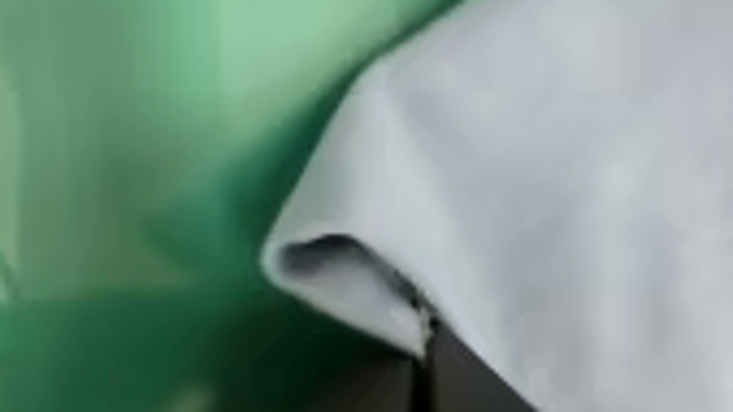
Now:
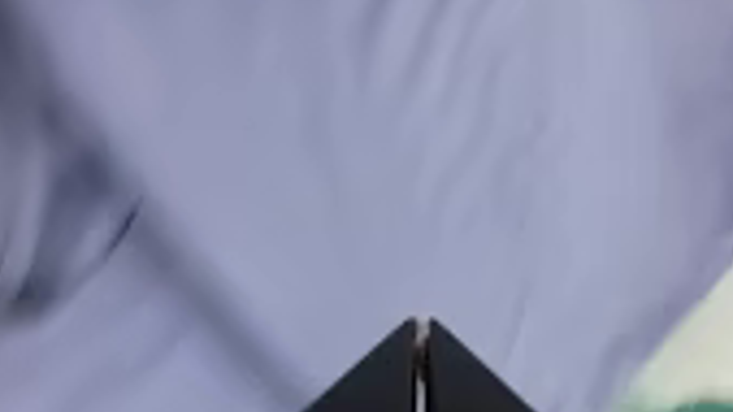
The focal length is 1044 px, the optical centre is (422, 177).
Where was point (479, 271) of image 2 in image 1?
out of view
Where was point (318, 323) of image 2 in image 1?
out of view
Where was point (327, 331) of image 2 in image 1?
out of view
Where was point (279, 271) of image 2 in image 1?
out of view
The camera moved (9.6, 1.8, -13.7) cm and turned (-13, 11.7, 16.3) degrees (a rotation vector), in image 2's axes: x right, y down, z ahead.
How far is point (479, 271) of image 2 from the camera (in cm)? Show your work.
Match in image 1: out of view, so can't triangulate
Depth ≈ 49.3 cm
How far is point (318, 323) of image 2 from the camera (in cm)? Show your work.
Match in image 1: out of view, so can't triangulate
Depth ≈ 42.8 cm
